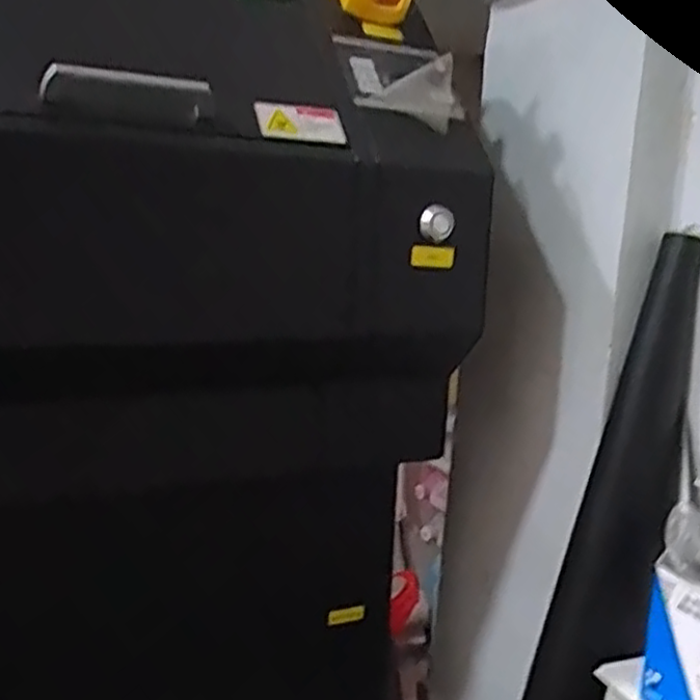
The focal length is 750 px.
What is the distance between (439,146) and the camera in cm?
64.1

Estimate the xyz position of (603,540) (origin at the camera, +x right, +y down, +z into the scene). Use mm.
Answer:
(241, 181, 707)

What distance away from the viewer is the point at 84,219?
1.645 feet

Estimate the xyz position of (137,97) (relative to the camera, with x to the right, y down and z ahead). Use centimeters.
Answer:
(-13.8, -16.4, 48.4)

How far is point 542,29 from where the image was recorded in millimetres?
781

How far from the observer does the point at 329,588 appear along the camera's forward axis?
0.790 m

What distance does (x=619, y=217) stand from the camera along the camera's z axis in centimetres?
69.1

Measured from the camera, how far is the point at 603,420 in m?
0.710

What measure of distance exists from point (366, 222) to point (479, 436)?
1.349 feet

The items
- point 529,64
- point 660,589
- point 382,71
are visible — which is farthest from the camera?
point 529,64

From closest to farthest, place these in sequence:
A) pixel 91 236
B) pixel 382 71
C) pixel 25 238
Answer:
pixel 25 238
pixel 91 236
pixel 382 71

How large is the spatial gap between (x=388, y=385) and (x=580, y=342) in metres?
0.197

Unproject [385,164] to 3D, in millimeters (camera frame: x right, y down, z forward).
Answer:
(29, -152, 611)

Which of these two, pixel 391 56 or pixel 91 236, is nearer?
pixel 91 236

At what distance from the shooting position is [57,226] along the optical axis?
0.472 meters

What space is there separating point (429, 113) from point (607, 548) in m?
0.436

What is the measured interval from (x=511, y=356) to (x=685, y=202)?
0.278 metres

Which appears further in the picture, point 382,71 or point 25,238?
point 382,71

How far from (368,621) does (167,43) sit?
61.6cm

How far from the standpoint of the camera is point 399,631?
1914 mm

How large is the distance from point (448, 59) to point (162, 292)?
341 millimetres

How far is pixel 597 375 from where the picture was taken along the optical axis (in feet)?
2.342

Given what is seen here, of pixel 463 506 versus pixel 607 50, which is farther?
pixel 463 506
